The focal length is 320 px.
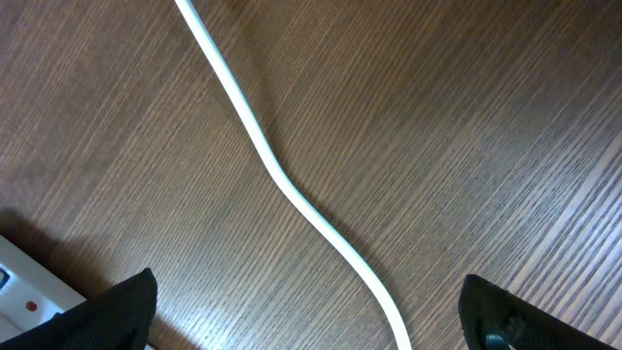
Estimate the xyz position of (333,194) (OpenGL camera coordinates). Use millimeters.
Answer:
(16, -13, -199)

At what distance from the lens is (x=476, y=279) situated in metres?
0.088

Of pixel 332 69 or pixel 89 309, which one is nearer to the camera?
pixel 89 309

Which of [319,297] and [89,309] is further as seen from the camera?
[319,297]

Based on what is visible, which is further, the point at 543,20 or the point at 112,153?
the point at 112,153

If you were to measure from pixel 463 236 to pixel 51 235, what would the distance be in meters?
0.279

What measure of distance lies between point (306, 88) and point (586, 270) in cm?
19.9

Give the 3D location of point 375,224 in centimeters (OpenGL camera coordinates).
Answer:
(4.2, -3.1, -19.7)

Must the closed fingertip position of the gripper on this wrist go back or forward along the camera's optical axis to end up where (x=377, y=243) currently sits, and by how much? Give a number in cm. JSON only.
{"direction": "forward", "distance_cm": 10.2}

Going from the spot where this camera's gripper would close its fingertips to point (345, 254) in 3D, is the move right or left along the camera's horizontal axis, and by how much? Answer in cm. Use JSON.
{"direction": "right", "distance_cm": 2.3}

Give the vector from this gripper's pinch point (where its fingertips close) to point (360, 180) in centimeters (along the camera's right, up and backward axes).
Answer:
(3.3, 3.1, -10.2)

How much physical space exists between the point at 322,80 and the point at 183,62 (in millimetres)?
94

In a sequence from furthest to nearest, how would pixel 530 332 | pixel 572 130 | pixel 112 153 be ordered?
1. pixel 112 153
2. pixel 572 130
3. pixel 530 332

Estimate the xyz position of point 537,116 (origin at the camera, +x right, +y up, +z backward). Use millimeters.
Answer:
(136, 34, -185)

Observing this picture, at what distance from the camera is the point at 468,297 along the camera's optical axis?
0.296 ft

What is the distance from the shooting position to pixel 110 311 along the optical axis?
7.3 centimetres

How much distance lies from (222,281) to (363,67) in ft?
0.543

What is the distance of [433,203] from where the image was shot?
0.192 metres

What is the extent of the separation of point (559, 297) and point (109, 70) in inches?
12.66

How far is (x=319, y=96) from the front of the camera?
0.655ft

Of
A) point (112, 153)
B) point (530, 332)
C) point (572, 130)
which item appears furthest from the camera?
point (112, 153)

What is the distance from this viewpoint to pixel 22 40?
222mm

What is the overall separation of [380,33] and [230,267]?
177 millimetres

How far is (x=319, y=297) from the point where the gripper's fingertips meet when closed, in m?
0.115

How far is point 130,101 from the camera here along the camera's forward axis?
21.4 centimetres

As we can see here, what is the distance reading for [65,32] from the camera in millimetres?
219

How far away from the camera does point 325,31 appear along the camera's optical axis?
199 mm
